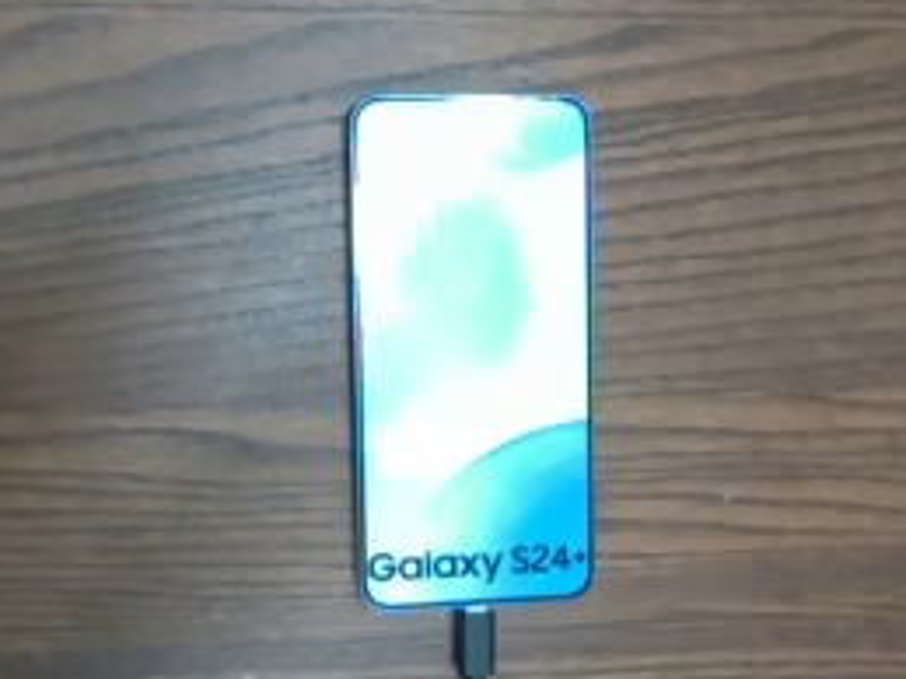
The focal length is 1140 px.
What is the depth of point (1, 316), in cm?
34.1
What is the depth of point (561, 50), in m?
0.358
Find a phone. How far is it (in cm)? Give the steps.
Pixel: (470, 166)
Opposite edges: (472, 96), (472, 603)
Size in pixels = 603 - 96 = 507 px
True size ~ 15.6 cm
Depth = focal length * true size / size in pixels = 1140 * 15.6 / 507 = 35.1 cm
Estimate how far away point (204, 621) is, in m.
0.355
